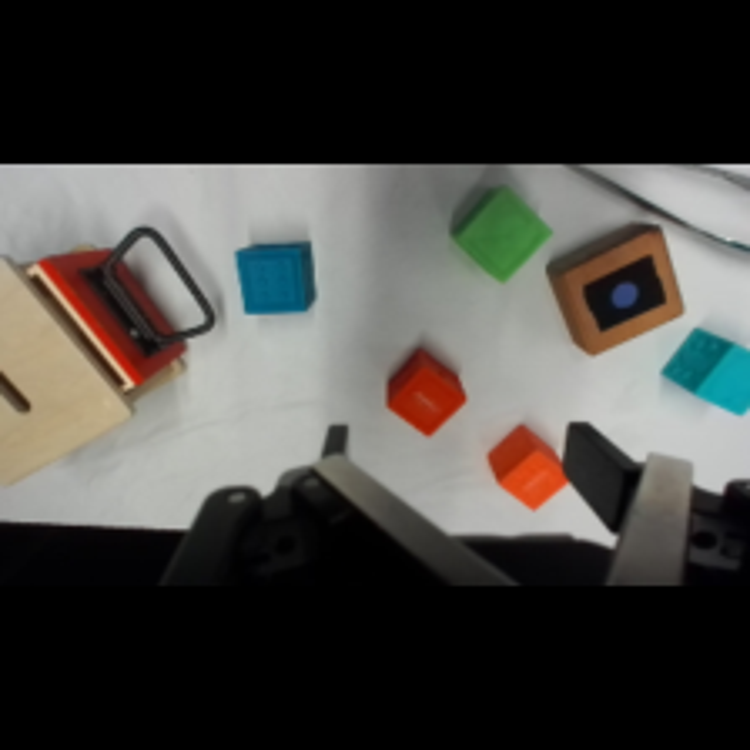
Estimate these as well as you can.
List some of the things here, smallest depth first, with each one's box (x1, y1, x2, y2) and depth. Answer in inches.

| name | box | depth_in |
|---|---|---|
| green cube | [452, 188, 552, 281] | 12.9 |
| brown wooden block | [0, 258, 131, 485] | 13.0 |
| blue cube | [238, 244, 315, 315] | 13.7 |
| brown wooden block | [549, 224, 683, 355] | 13.9 |
| blue cube | [663, 328, 750, 415] | 14.6 |
| orange cube | [388, 348, 465, 435] | 15.0 |
| orange cube | [489, 425, 569, 512] | 16.0 |

